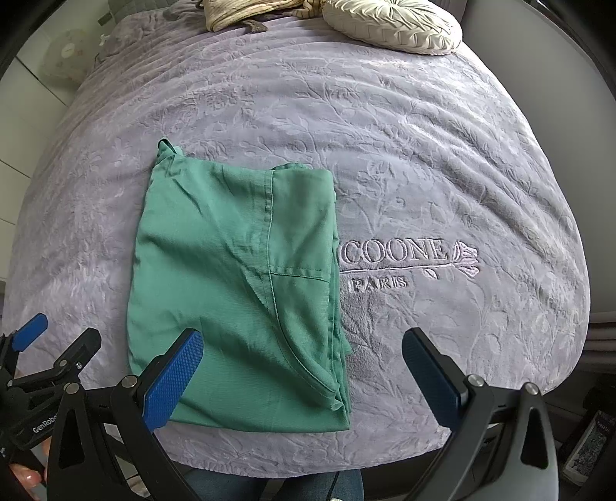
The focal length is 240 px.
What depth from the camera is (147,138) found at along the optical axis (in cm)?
32.8

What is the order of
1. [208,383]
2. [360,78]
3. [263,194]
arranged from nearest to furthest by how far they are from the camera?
[208,383] < [263,194] < [360,78]

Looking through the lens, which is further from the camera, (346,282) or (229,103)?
(229,103)

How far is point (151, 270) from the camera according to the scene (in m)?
0.226

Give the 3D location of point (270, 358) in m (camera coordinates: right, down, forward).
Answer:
(-0.028, 0.083, 0.190)

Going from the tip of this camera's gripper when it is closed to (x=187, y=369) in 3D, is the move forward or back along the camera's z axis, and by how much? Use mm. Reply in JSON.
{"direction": "back", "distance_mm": 38}

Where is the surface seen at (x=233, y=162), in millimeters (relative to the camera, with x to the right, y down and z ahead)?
(-95, -133, 291)

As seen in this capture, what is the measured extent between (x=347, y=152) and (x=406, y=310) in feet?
0.666

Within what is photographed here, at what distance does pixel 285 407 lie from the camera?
183 mm

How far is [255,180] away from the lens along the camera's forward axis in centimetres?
24.6

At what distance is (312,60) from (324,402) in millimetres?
526

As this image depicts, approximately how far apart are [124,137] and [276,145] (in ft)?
1.197

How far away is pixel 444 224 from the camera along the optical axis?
0.250 m

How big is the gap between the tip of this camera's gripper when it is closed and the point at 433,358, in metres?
0.072

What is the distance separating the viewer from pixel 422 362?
87 mm

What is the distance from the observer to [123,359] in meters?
0.256

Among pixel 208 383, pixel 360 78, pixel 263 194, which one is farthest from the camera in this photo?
pixel 360 78

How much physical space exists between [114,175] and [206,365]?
397 millimetres

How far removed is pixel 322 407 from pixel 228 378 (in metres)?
0.090

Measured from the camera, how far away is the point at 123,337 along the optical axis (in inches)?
10.29

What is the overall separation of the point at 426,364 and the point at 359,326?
0.480 ft

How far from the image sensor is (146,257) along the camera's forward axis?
0.230 metres

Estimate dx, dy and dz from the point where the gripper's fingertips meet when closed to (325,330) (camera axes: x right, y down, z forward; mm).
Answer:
(17, 21, 64)

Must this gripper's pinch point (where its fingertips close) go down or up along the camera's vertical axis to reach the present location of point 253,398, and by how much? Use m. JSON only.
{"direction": "down", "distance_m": 0.090}

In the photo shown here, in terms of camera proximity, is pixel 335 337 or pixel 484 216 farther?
pixel 484 216

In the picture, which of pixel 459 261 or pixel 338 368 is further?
pixel 459 261

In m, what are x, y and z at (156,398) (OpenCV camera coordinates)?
(-0.051, 0.048, 0.061)
